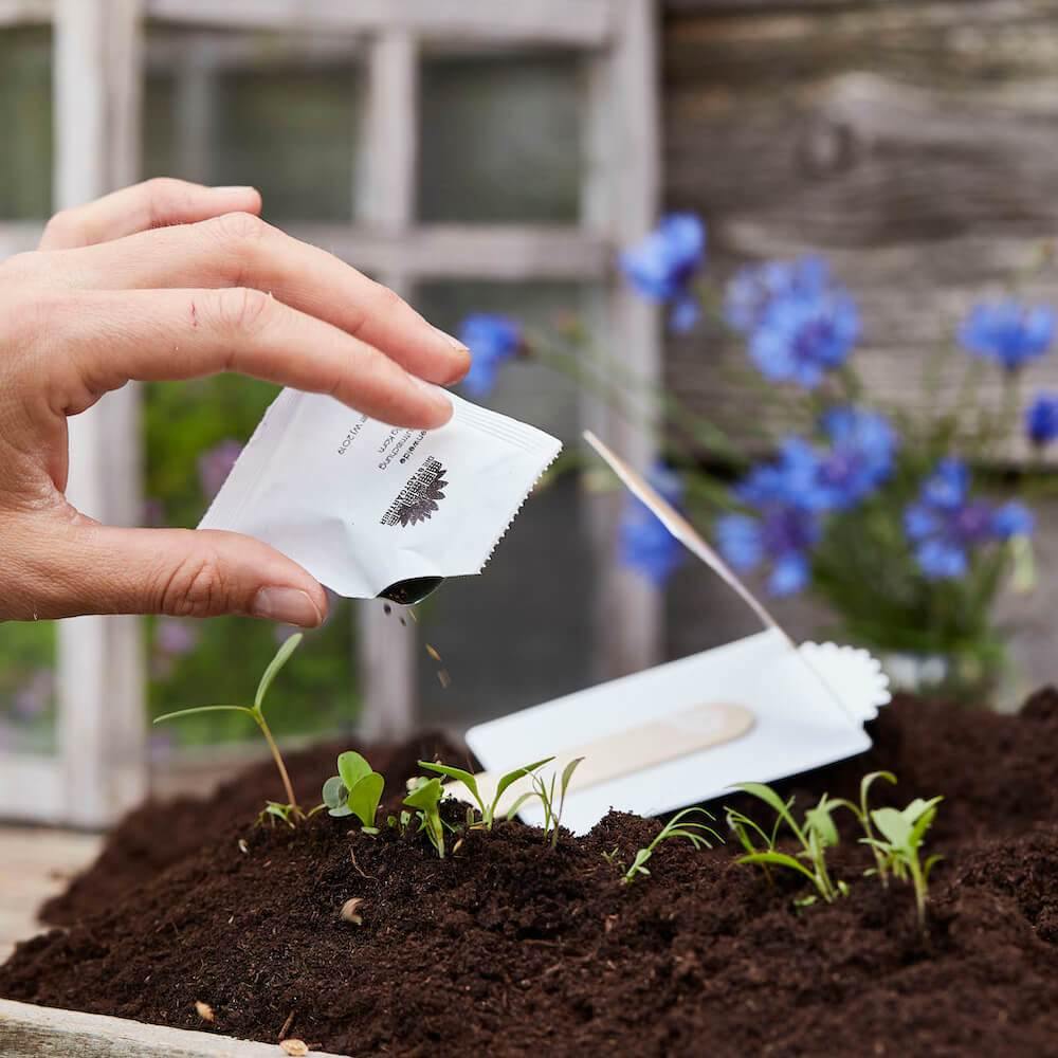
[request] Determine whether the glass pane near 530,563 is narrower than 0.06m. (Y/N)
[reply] N
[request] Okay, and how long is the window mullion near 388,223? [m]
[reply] 0.42m
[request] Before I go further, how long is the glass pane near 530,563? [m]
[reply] 0.27m
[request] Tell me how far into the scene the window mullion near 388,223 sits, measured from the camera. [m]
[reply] 1.25m
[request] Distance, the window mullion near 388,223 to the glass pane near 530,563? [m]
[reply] 0.24m
